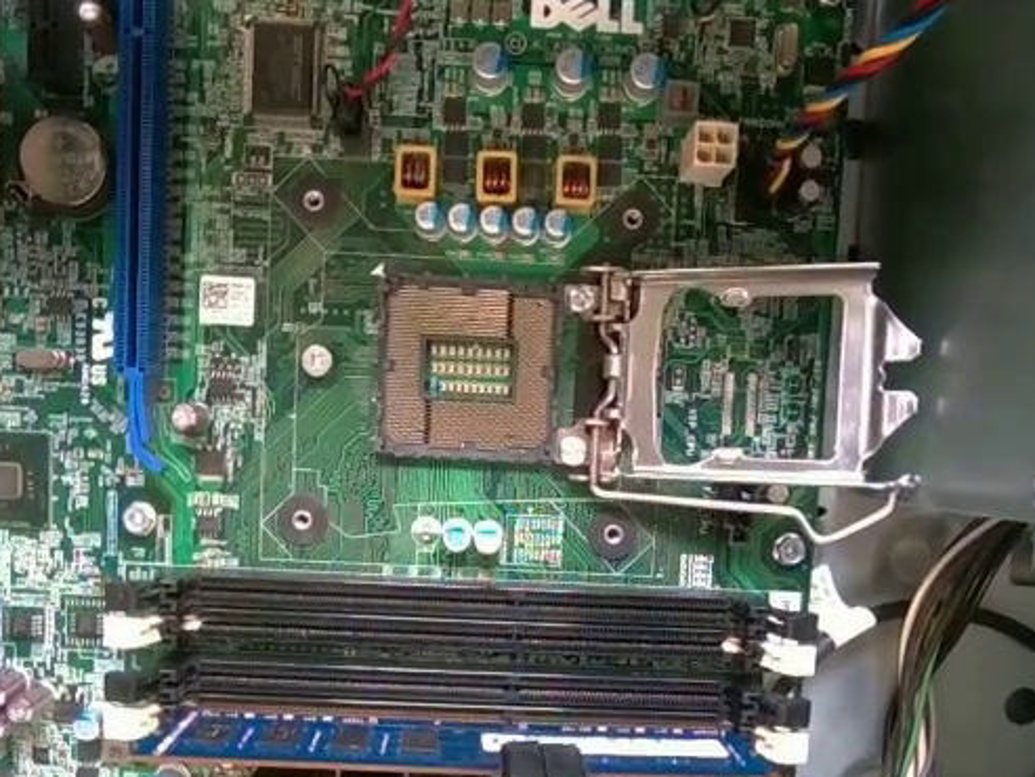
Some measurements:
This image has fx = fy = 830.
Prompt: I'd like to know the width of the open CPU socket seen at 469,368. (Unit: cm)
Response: 4.0

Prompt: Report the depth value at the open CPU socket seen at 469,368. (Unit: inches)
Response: 7.8

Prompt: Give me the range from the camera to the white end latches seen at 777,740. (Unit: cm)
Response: 18.9

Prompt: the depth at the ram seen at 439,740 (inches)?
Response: 7.3

